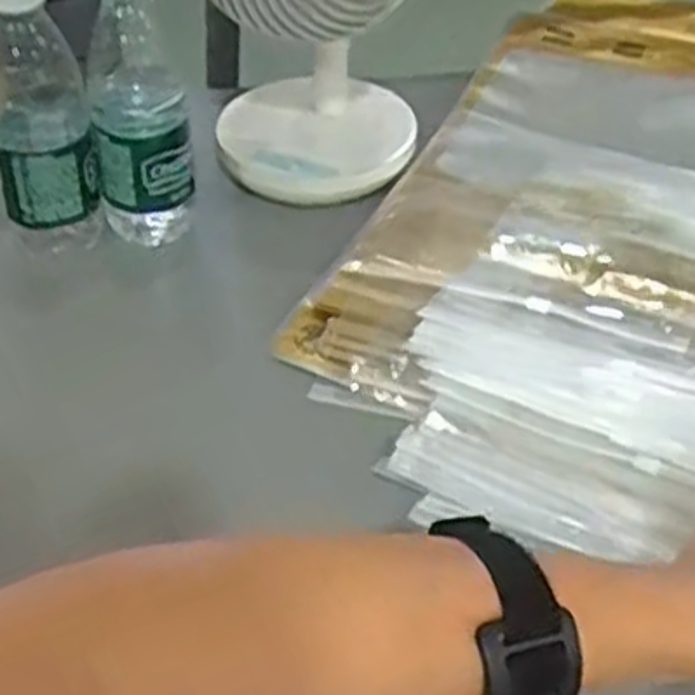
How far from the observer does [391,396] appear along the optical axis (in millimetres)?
584

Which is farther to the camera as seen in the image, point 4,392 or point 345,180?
point 345,180

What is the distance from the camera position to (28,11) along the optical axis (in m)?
0.592

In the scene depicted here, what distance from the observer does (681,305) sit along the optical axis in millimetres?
618

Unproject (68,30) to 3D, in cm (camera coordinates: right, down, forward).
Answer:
(-16.4, -18.5, 63.9)

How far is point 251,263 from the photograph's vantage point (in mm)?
690

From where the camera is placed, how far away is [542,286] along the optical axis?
2.077 ft

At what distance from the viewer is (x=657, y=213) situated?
66.9 cm

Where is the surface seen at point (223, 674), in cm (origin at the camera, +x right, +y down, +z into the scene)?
(-3.5, 9.4, 30.4)

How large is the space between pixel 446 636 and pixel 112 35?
0.424 metres

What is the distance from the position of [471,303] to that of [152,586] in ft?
1.120

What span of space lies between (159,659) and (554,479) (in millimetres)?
270

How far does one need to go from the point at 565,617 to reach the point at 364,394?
248 millimetres

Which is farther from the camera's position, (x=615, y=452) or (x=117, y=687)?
(x=615, y=452)

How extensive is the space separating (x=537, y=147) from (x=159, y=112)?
10.09 inches

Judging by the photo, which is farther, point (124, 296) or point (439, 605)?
point (124, 296)

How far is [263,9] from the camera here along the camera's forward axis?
2.155ft

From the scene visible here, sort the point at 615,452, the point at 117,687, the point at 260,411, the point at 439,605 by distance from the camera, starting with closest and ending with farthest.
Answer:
the point at 117,687, the point at 439,605, the point at 615,452, the point at 260,411

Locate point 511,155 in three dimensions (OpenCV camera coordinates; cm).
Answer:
(10.6, -12.5, 73.8)

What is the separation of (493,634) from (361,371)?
264 mm

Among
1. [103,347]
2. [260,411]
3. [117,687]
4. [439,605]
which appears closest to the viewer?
[117,687]

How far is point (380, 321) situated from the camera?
0.616 metres

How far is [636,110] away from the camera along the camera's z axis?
30.33 inches
